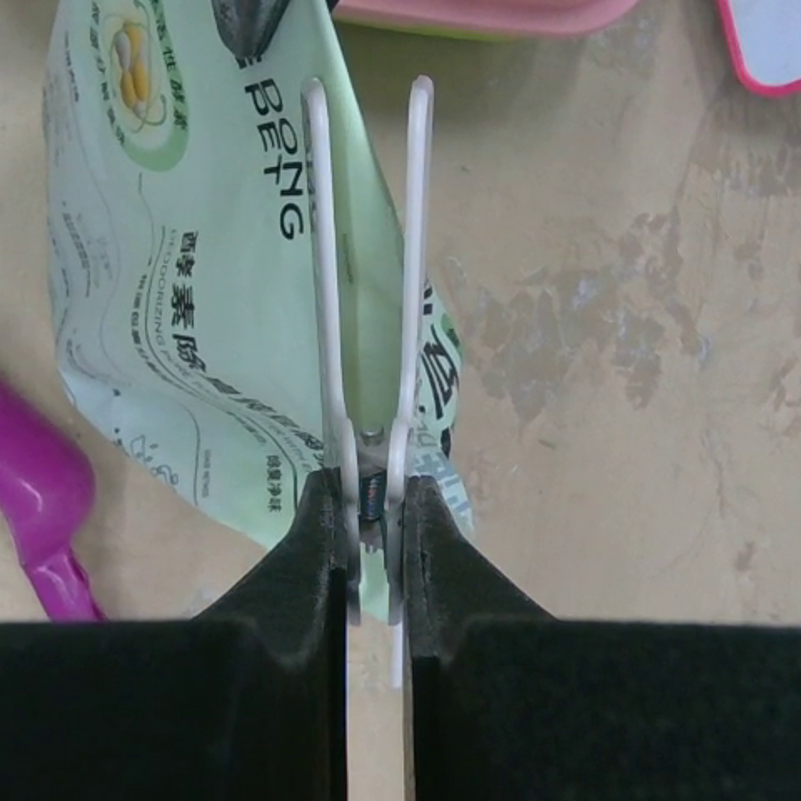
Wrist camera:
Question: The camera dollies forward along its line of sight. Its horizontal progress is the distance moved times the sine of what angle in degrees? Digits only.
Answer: 19

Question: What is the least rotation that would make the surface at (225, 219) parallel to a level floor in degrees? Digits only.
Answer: 65

